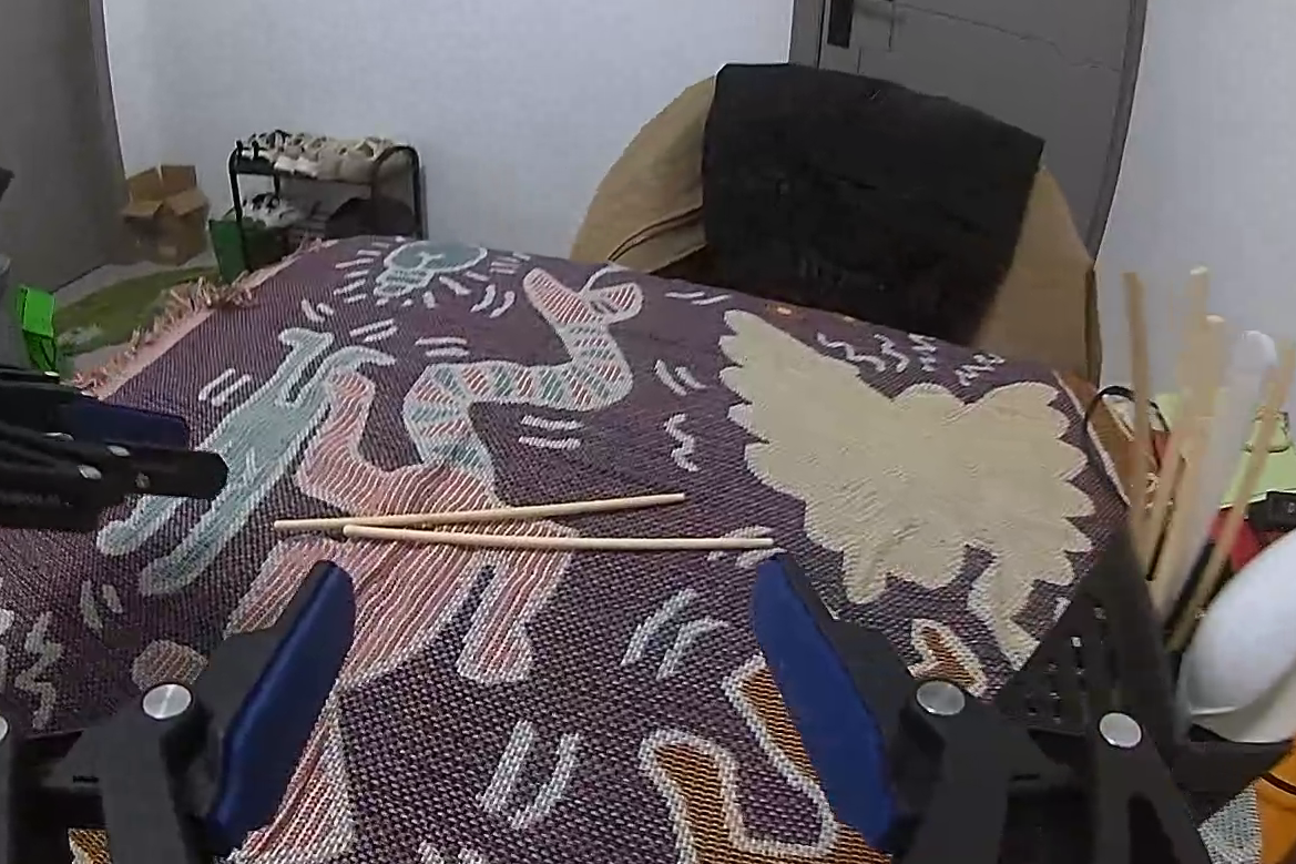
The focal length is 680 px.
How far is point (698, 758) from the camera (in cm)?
20.8
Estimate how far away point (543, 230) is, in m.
1.909
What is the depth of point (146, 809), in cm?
4.8
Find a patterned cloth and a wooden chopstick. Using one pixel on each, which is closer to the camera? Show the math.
Patterned cloth: pixel (554, 827), depth ≈ 18.7 cm
Wooden chopstick: pixel (616, 502), depth ≈ 31.5 cm
Comparison: 18.7 < 31.5
Closer: patterned cloth
